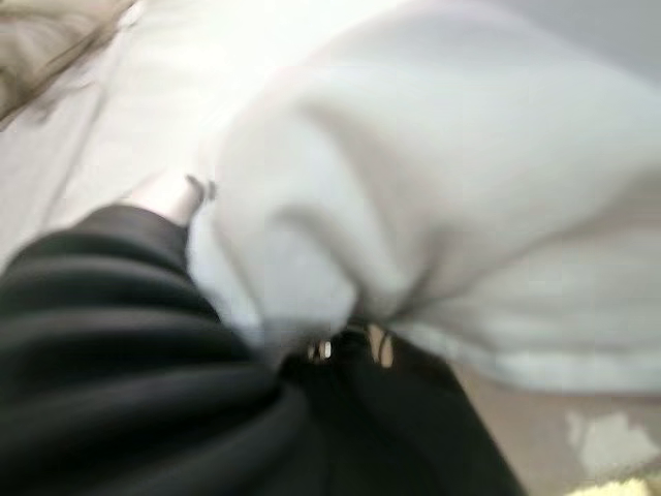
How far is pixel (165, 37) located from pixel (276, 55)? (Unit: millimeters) 192 millimeters
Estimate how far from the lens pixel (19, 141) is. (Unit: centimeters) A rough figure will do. 52 centimeters
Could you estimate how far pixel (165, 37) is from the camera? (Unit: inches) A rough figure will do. 17 inches
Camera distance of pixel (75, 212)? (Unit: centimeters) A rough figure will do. 40 centimeters
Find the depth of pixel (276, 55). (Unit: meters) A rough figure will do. 0.36 meters
